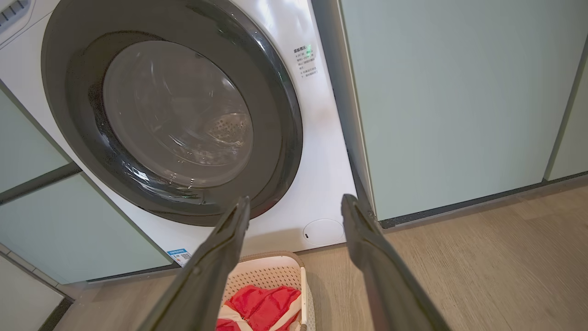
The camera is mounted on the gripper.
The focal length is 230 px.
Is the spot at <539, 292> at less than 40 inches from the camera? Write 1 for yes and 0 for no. 1
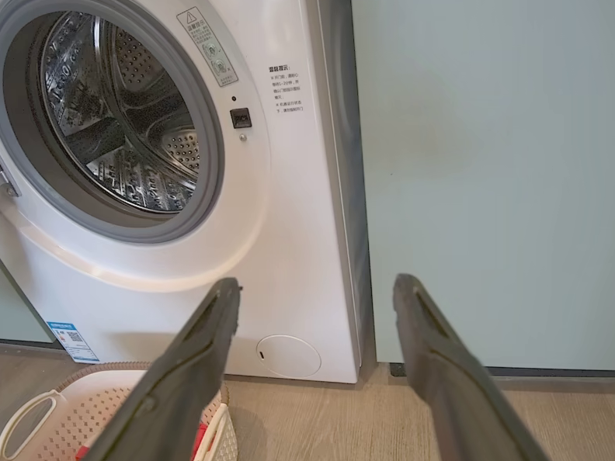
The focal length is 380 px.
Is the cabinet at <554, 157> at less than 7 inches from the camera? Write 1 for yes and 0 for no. 0
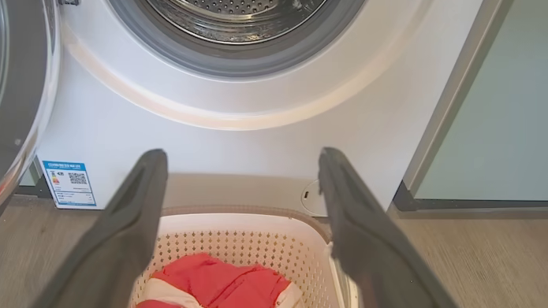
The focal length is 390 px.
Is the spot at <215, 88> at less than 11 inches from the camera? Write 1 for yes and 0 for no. 0
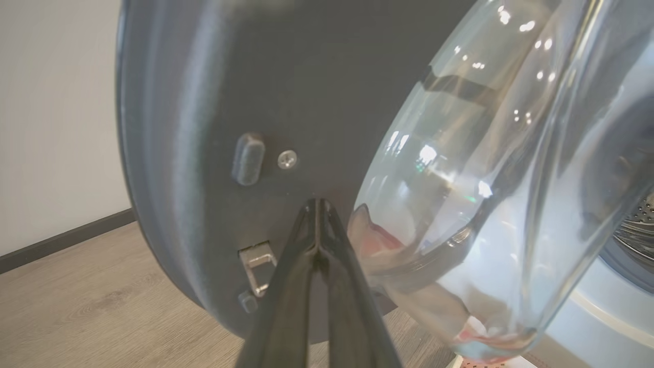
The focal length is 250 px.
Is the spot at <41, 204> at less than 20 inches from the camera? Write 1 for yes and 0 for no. 0
